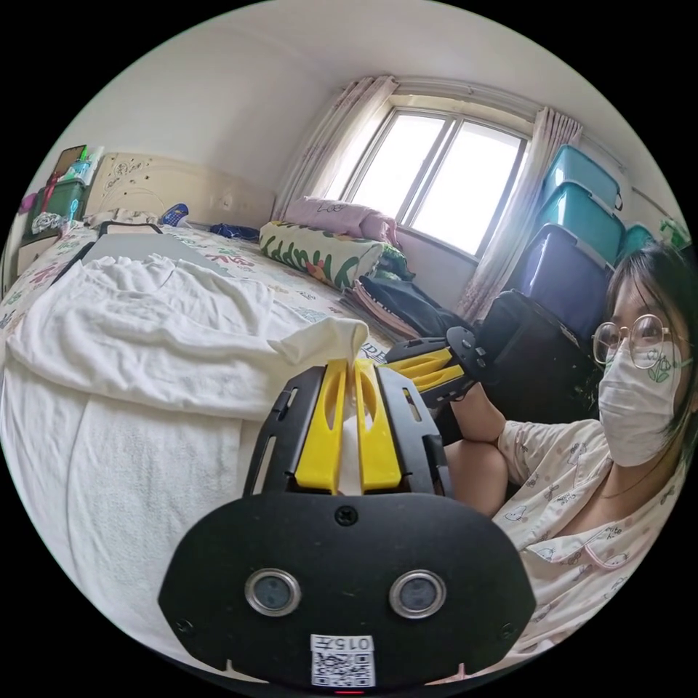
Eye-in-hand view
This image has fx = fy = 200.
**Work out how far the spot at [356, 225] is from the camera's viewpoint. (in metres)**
Looks like 1.310 m.

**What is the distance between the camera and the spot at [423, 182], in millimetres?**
1794 mm, roughly.

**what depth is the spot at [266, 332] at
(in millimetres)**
406 mm from the camera.

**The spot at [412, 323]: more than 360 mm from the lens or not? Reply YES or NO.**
YES.

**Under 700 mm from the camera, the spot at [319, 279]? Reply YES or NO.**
NO.

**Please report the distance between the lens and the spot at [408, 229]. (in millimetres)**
It's roughly 1785 mm from the lens.

